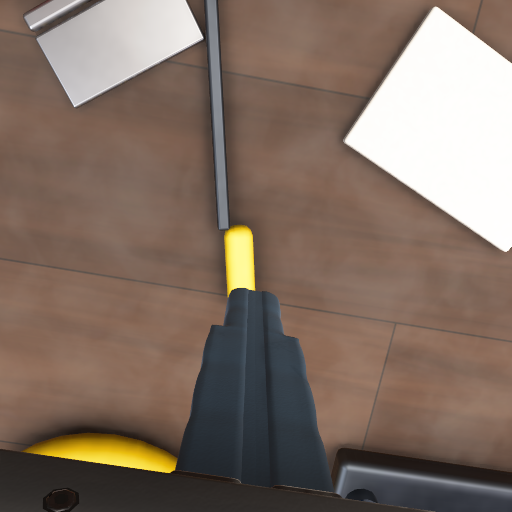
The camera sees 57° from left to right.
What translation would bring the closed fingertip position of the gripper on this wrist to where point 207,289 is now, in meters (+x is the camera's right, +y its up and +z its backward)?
(-0.030, 0.004, -0.109)

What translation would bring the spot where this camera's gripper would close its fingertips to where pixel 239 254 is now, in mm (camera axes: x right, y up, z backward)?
(-8, 27, -85)

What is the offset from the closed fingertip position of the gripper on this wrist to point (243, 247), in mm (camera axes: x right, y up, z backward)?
(-5, 32, -85)

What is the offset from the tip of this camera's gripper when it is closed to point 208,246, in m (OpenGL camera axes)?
(-0.029, 0.032, -0.101)

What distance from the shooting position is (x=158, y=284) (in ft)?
1.031

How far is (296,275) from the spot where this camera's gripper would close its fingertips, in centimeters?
11.1

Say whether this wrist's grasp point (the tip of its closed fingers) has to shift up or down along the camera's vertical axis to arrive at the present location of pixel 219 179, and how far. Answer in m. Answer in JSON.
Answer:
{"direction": "up", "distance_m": 0.073}

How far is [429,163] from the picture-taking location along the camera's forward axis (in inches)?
11.31

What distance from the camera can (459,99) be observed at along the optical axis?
27.8 centimetres

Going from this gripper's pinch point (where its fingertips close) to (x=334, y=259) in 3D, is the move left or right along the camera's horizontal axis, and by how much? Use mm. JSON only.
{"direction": "right", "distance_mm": 55}

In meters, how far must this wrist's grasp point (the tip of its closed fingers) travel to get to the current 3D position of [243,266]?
0.090

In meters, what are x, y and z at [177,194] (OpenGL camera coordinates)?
(-0.050, 0.039, -0.299)

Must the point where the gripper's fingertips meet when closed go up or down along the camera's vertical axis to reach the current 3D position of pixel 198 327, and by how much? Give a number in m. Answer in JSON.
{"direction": "down", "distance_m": 0.023}

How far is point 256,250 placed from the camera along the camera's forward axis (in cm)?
30.9

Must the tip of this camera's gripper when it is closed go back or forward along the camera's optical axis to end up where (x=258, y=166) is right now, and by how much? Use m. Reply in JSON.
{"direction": "forward", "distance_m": 0.089}

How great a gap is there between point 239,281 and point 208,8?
16.0 centimetres

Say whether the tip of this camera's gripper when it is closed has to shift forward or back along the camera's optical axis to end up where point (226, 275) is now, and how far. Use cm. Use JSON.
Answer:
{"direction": "forward", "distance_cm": 9.7}

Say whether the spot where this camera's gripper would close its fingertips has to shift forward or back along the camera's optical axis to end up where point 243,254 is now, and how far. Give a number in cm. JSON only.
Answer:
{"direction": "forward", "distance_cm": 8.6}
